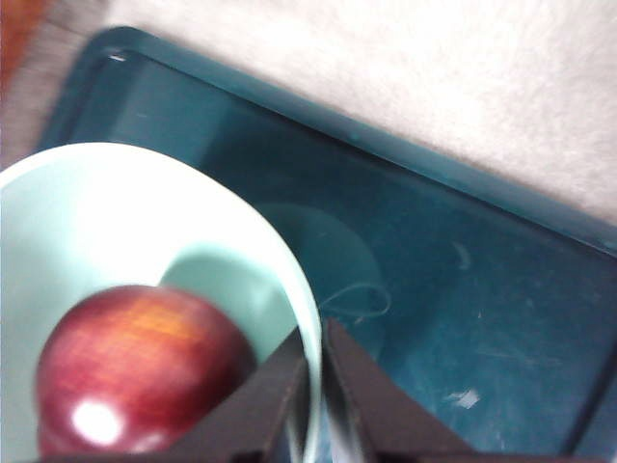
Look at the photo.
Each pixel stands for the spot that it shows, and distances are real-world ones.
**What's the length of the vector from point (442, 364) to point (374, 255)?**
4.8 cm

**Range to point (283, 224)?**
18.1 cm

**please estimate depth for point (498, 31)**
16.9 cm

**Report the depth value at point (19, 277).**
13.6 cm

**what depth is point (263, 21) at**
19.1 cm

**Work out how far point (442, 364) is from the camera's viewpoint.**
16.3 cm

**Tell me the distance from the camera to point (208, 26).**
19.6 cm

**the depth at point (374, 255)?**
17.1 cm

